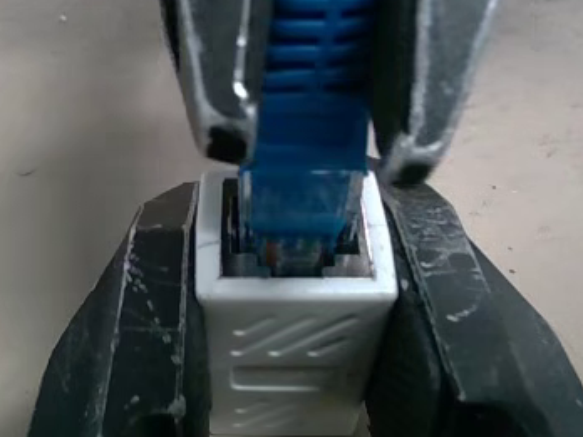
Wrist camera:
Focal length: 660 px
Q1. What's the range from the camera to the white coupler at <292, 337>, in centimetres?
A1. 7.6cm

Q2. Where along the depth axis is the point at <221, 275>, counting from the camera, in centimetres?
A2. 7.4cm

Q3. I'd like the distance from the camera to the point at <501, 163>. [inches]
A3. 5.0in

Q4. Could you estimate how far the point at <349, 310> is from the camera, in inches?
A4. 2.9in

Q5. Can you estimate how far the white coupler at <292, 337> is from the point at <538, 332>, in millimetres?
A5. 25mm

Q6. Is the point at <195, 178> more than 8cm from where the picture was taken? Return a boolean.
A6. true

